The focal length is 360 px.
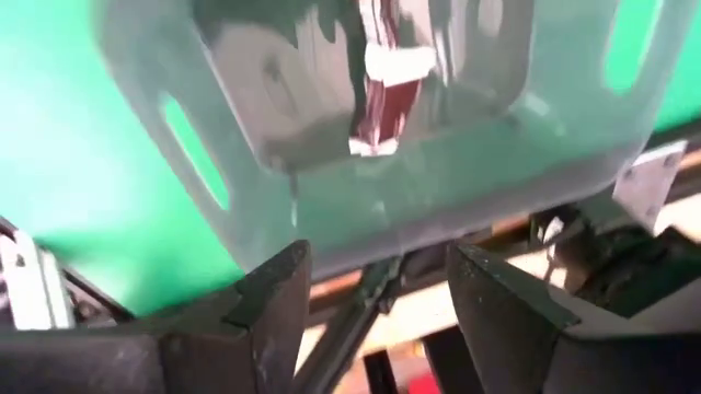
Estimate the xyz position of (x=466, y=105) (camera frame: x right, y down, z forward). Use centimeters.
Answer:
(7.3, -5.7, 22.3)

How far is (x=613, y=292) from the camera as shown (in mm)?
202

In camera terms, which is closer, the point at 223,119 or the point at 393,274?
the point at 223,119

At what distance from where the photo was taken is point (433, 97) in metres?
0.217

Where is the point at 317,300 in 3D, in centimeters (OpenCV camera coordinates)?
(-2.6, 8.5, 28.9)

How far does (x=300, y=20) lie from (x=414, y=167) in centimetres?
11.8

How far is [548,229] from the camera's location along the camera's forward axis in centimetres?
28.7

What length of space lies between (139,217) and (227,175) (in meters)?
0.108

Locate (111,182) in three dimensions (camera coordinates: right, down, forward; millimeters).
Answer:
(-146, -9, 217)

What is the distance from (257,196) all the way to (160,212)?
0.283ft

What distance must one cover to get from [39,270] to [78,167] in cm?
8.1

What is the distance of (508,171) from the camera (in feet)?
0.816

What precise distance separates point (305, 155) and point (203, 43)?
83 mm

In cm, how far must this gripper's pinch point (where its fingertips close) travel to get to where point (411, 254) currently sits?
16.1

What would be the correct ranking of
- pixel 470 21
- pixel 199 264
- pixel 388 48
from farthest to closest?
pixel 199 264 → pixel 470 21 → pixel 388 48

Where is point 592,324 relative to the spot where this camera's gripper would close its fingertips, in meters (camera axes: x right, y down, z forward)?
(0.028, 0.002, -0.052)

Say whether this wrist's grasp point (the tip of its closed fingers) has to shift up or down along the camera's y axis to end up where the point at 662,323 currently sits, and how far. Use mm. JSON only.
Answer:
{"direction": "down", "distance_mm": 44}

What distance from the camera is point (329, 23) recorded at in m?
0.180

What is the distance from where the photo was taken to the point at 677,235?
8.10 inches

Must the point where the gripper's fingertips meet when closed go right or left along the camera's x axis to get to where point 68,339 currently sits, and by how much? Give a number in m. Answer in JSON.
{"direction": "left", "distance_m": 0.039}

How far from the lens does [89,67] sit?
178 millimetres

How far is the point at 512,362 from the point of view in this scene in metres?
0.073

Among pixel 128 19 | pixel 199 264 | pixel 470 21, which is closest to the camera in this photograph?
pixel 128 19

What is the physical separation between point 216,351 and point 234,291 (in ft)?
0.081

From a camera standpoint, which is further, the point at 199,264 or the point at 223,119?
the point at 199,264

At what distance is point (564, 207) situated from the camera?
0.856ft

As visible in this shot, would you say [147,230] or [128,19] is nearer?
[128,19]
